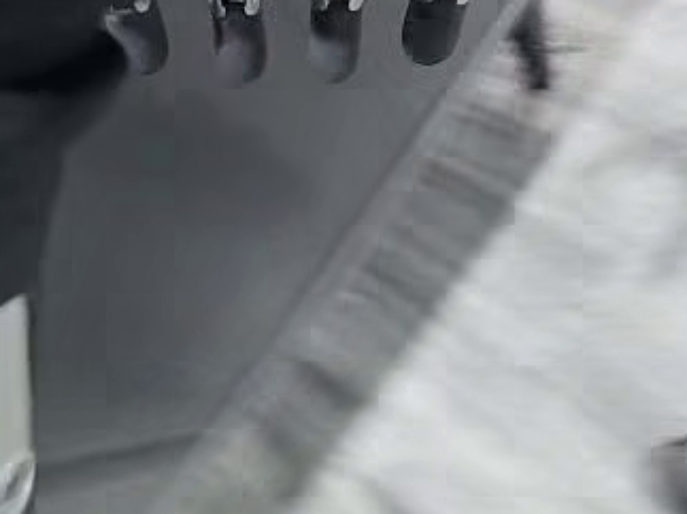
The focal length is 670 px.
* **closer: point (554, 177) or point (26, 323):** Point (26, 323).
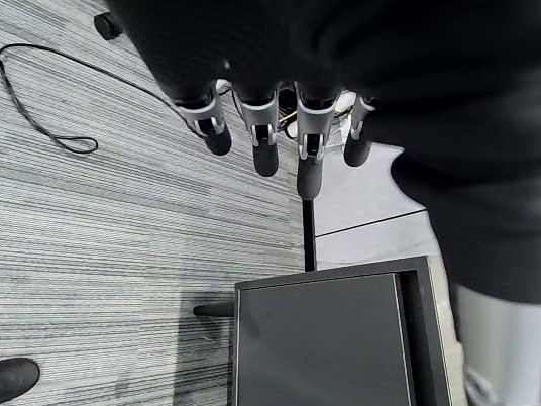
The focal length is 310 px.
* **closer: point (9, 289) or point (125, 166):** Point (9, 289).
